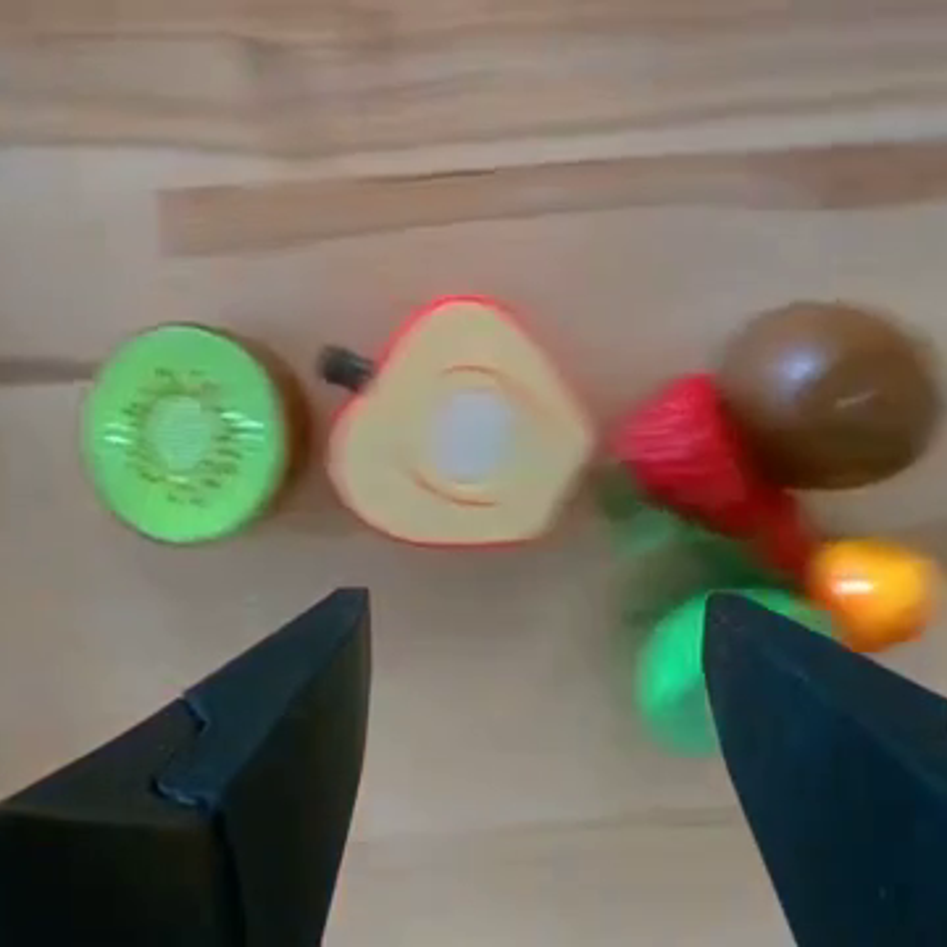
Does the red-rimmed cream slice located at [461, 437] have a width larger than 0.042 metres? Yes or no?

Yes

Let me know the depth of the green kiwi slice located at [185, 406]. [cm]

~18.2 centimetres

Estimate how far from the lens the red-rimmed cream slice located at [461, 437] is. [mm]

~190 millimetres

